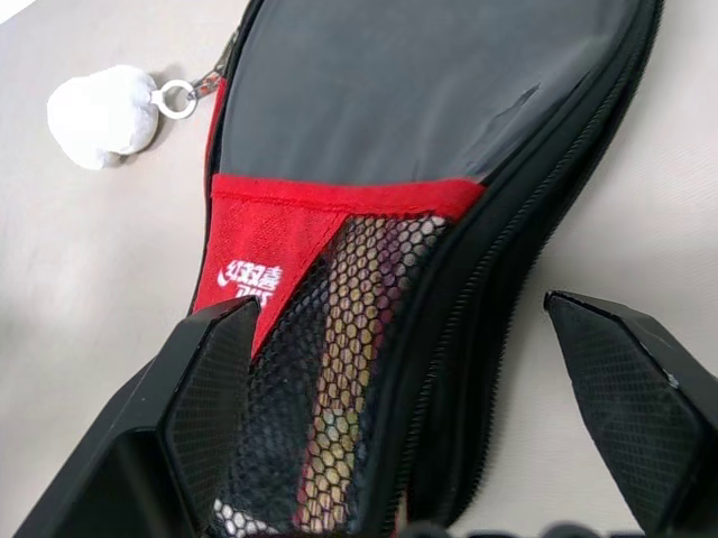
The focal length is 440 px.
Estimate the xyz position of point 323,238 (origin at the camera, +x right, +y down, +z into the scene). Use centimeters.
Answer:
(-1.0, -1.0, 15.4)

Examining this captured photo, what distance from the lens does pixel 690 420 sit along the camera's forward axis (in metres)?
0.061

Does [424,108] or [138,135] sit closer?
[424,108]

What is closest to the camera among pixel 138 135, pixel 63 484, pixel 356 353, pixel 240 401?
pixel 63 484

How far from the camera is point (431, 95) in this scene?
0.533 ft

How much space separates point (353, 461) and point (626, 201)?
0.378 ft

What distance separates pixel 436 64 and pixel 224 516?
17.4 cm

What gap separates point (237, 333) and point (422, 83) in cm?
12.3

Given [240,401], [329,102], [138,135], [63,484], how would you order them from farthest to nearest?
[138,135] > [329,102] > [240,401] > [63,484]

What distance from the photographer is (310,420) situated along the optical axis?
13.2 centimetres

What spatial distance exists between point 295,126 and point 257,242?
0.057 metres

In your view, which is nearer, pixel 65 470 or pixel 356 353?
pixel 65 470

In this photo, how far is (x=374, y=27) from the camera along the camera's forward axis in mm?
184

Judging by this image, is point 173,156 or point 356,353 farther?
point 173,156

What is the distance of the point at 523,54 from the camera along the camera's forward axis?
0.143 metres

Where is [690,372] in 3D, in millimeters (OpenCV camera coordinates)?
(51, 16, 66)

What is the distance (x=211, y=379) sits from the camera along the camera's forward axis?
0.074m

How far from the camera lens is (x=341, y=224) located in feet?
0.493

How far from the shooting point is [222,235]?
194mm

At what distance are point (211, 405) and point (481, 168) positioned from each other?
0.099 meters

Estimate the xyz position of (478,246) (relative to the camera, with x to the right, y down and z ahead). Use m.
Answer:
(0.035, -0.006, 0.124)

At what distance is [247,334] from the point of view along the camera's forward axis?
9.7 centimetres
